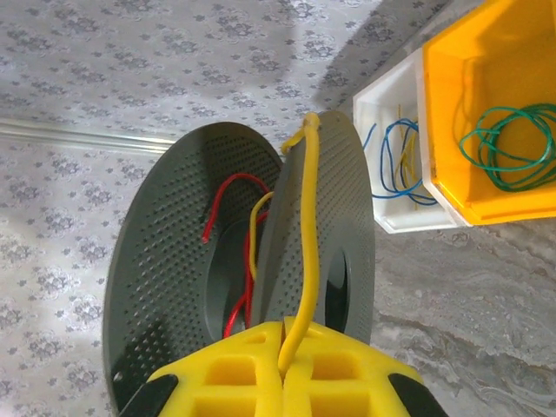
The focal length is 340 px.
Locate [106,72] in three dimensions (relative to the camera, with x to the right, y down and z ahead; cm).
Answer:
(-27.6, -21.8, 53.8)

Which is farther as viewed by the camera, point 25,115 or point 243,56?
point 25,115

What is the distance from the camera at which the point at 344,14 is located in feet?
1.461

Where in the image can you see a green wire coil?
(512,143)

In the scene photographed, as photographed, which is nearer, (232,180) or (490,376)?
(232,180)

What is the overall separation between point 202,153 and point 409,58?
0.919 ft

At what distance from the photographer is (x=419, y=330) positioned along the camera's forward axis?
42.7 cm

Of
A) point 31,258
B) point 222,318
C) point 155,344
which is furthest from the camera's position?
point 31,258

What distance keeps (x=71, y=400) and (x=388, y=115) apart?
71.3cm

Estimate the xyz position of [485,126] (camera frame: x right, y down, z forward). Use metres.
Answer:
(0.202, -0.081, 0.329)

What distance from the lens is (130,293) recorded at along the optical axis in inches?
5.35

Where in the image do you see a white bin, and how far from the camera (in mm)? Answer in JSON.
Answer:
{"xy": [391, 148], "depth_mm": 441}

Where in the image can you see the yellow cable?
[308, 243]

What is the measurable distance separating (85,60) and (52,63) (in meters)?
0.053

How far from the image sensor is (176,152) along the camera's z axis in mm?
162

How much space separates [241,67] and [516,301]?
0.479m

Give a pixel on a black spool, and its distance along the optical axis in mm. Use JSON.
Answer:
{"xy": [174, 261], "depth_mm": 156}

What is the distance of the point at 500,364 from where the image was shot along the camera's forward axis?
328 mm

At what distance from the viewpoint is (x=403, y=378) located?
0.201ft

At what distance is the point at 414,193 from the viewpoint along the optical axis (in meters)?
0.415

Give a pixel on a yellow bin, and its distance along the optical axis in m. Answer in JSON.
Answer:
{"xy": [495, 113], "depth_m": 0.325}

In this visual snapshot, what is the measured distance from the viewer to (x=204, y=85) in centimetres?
58.2
